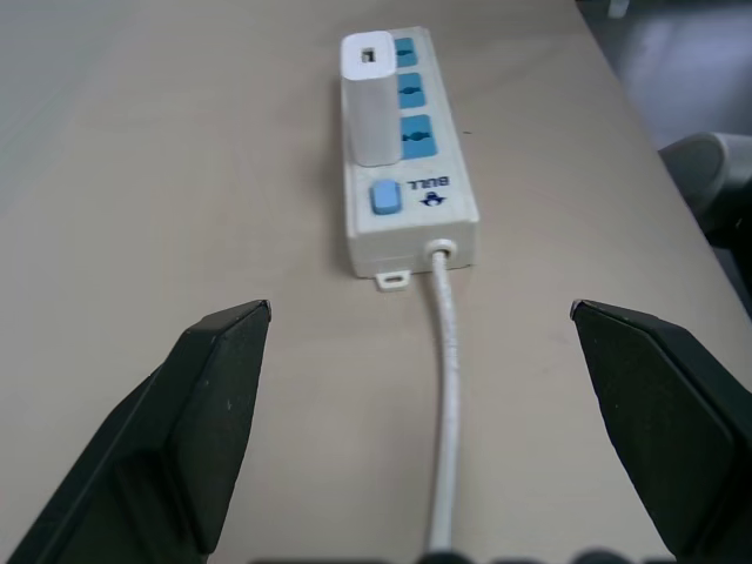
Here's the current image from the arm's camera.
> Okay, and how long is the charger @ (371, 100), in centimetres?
5.8 cm
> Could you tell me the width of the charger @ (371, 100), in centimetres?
2.4 cm
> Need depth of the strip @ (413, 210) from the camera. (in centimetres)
20.3 cm
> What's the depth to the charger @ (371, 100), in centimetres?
19.4 cm
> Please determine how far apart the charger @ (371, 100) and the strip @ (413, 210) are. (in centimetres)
4.9 cm
